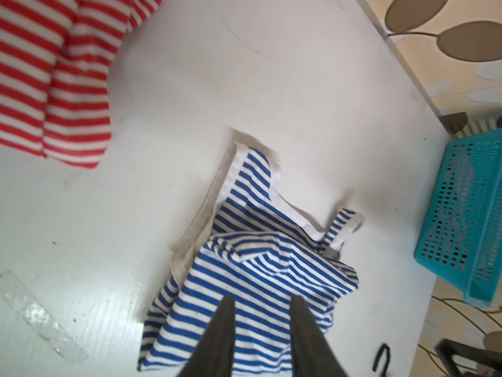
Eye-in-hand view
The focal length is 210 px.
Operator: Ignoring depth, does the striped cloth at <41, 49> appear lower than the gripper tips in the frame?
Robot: no
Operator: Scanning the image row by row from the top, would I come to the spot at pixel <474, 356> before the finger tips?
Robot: no
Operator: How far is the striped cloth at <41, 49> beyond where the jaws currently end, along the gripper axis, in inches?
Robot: 2.7 in
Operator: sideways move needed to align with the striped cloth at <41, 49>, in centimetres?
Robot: left by 11.4 cm
